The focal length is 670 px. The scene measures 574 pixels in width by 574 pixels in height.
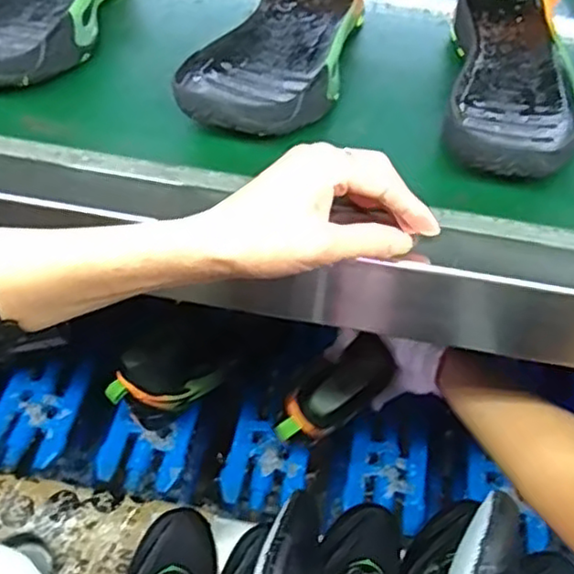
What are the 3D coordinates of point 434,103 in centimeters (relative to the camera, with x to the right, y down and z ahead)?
(11.5, -14.2, 52.9)

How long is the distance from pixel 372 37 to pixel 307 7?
0.203ft

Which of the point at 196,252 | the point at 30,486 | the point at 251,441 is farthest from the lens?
the point at 251,441

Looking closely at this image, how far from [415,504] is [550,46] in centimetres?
48.6

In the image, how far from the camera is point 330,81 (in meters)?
0.499

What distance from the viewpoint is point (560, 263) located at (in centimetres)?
44.7

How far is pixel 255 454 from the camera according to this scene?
76.7 centimetres

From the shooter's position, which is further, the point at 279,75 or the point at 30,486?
the point at 30,486

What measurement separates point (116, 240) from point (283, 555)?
26.6 centimetres

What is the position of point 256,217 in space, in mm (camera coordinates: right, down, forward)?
(-16, -37, 370)

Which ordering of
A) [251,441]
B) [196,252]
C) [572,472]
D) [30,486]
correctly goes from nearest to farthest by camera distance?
1. [196,252]
2. [572,472]
3. [30,486]
4. [251,441]

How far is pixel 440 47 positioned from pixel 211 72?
202 mm

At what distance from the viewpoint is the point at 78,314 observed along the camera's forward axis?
0.377 m

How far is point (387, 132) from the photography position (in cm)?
49.4

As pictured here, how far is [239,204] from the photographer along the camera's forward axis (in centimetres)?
38.0

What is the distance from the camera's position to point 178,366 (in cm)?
74.1

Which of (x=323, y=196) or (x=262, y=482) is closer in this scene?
(x=323, y=196)

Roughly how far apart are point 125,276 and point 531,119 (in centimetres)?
31.3

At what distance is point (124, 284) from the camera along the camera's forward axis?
14.50 inches

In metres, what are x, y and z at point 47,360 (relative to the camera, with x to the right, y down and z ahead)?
(-0.290, 0.091, 0.836)

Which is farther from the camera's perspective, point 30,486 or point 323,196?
point 30,486

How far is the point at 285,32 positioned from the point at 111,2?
15.6cm

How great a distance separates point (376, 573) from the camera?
59.6 cm
